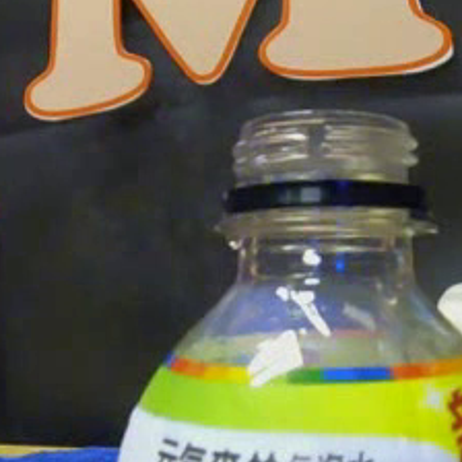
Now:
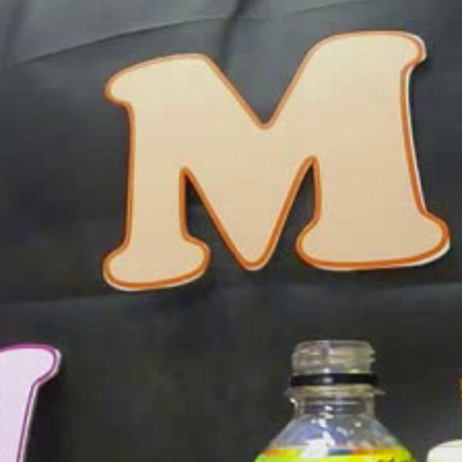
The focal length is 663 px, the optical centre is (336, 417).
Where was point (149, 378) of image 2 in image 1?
[87, 217]
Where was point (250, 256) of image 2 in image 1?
[201, 68]
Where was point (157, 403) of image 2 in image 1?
[101, 250]
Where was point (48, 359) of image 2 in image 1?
out of view
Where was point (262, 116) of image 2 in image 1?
out of view
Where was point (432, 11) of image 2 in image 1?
out of view
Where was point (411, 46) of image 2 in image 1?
out of view
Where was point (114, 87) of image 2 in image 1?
out of view
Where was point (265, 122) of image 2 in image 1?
out of view
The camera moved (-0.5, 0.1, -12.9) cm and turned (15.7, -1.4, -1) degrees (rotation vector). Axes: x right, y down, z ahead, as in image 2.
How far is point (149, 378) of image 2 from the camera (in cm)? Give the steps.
Match in image 1: (87, 217)
Lens distortion: too large to triangulate
Depth by eye ≈ 84.4 cm
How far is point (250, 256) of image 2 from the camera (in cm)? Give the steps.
Match in image 1: (201, 68)
Lens distortion: too large to triangulate
Depth by eye ≈ 79.8 cm
